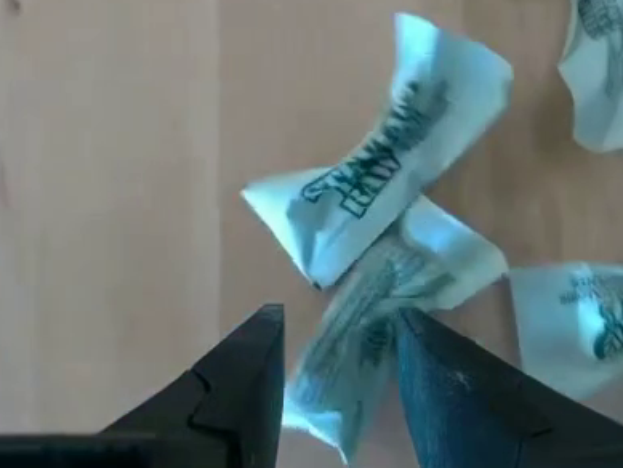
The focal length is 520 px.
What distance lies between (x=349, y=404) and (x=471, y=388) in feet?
0.14

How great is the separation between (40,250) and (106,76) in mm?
45

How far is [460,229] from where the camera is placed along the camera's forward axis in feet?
0.36

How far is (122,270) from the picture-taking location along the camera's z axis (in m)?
0.12

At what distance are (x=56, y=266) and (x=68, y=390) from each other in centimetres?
2.9

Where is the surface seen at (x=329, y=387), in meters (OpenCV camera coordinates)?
(0.004, 0.032, 0.109)

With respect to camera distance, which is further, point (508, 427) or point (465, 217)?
point (465, 217)

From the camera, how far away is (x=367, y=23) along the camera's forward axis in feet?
0.41

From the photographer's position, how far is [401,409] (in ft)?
0.37

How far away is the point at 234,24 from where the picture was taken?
0.13m

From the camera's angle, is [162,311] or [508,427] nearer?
[508,427]

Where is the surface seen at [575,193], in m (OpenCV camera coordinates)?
(0.059, -0.009, 0.116)

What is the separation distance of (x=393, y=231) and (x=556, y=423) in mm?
56

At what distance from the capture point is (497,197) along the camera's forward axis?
11.7cm

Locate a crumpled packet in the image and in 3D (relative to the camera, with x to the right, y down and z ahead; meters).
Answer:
[329, 393], at (0.004, 0.034, 0.109)

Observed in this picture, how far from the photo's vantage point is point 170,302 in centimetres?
11.8

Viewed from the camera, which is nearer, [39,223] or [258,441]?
[258,441]

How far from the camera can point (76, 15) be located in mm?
128
